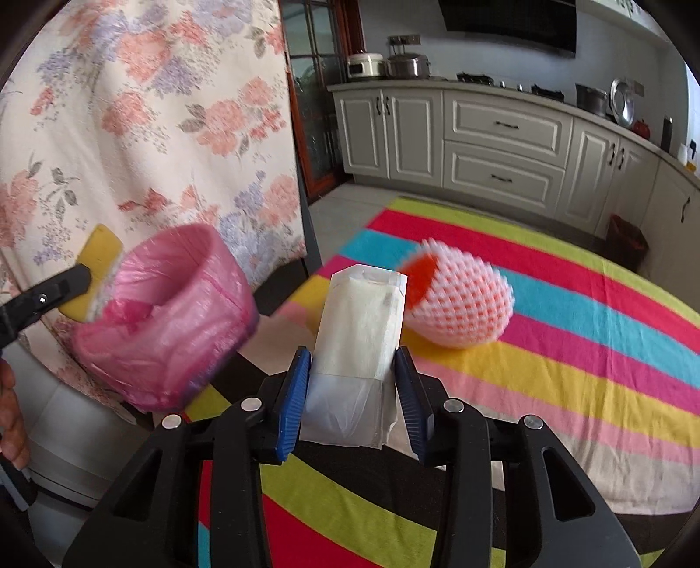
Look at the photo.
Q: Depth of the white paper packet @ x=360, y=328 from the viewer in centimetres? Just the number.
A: 12.2
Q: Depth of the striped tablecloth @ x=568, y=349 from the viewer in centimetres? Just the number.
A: 19.8
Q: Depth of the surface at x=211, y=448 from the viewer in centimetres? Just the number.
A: 6.3
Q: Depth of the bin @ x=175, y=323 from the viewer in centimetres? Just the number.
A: 20.0
